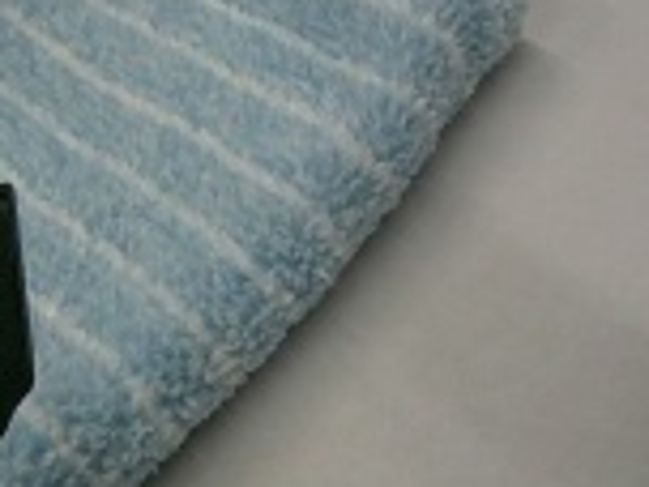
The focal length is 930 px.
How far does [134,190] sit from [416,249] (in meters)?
0.054

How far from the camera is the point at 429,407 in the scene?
153 mm

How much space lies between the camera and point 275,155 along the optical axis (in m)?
0.169

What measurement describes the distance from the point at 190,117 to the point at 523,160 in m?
0.065

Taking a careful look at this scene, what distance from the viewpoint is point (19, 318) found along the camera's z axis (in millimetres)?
91

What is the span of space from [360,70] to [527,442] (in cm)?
7.3

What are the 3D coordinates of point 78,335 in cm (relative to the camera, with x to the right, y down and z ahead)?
(-4.1, 1.5, 16.0)

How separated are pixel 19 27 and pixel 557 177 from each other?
126 mm

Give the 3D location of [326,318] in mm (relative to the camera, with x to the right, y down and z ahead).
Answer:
(1, 13, 169)

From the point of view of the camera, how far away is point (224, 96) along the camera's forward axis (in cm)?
18.1

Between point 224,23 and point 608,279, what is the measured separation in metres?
0.094

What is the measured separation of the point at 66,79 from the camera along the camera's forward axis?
0.649ft

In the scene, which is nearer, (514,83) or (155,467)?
(155,467)

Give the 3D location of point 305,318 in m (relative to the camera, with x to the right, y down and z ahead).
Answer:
(-0.003, 0.013, 0.171)

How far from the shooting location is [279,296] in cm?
16.0

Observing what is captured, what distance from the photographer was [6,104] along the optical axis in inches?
7.85

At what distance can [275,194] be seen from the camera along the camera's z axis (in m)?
0.165

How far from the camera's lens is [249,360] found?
0.160 metres
